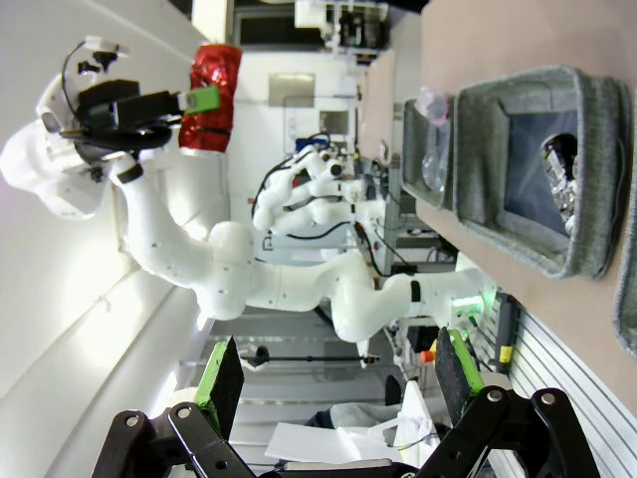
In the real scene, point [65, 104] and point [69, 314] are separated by 2.04 meters, point to point.
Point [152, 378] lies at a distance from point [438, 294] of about 2.91 meters.
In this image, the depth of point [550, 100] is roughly 0.38 meters.
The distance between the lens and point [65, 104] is 0.32 meters.
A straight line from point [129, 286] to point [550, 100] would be 2.81 meters long.
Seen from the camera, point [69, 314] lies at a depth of 1.85 meters.
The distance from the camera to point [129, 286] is 2.54 meters.
